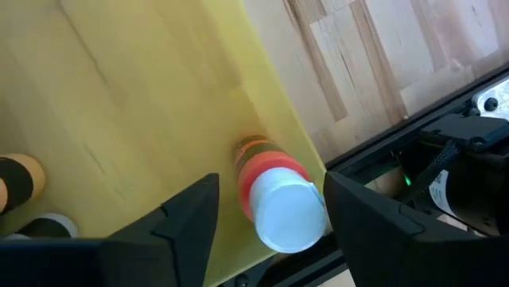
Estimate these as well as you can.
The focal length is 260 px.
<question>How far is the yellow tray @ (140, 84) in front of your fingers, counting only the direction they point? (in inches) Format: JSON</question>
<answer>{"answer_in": 3.1}</answer>
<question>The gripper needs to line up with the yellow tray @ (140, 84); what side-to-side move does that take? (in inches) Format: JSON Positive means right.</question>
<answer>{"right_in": -3.4}</answer>
